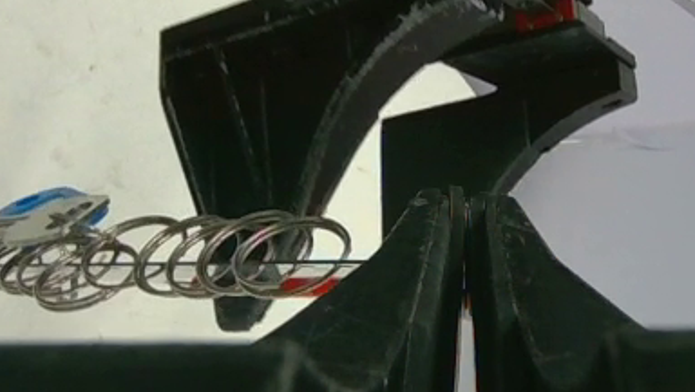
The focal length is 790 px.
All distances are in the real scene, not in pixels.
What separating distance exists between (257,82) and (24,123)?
0.33 m

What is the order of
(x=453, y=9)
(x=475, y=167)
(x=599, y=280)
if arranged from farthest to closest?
(x=599, y=280), (x=475, y=167), (x=453, y=9)

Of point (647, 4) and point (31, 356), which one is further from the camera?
point (647, 4)

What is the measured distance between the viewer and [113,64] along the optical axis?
21.50 inches

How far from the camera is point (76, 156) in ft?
1.72

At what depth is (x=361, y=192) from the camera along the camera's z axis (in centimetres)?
70.4

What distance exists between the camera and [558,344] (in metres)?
0.08

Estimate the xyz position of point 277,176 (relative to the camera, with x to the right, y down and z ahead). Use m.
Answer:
(-0.018, -0.006, 0.219)

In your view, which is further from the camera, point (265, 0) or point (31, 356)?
point (265, 0)

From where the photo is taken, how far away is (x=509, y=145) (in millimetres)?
273

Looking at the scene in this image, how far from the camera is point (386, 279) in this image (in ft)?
0.34

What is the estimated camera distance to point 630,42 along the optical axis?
2.446ft

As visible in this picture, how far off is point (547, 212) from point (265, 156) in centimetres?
70.0

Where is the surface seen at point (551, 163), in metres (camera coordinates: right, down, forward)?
(0.243, -0.038, 0.915)

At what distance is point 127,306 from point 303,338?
0.48 metres

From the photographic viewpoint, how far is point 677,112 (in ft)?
2.64

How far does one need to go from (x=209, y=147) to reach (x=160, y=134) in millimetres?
349

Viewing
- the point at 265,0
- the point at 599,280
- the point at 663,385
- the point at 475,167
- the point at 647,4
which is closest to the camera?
the point at 663,385

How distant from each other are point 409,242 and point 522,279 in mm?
22

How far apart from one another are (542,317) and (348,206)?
604mm

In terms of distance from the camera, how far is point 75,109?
524 mm

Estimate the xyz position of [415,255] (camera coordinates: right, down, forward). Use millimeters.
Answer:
(10, 8, 110)

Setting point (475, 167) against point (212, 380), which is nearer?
point (212, 380)
